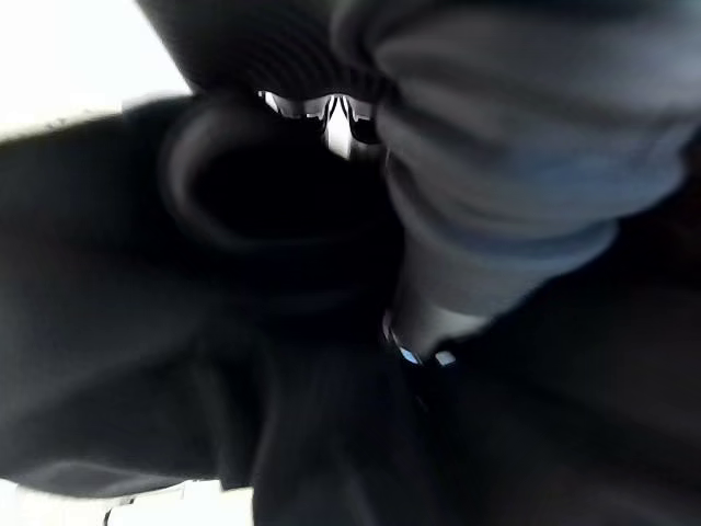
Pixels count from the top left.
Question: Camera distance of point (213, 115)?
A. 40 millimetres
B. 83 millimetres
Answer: B

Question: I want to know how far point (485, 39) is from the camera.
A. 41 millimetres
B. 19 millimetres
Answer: A

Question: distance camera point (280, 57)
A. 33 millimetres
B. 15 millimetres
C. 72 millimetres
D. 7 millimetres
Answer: C

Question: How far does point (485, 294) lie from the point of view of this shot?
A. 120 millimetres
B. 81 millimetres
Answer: B

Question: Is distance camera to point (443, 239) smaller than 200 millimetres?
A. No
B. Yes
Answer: B

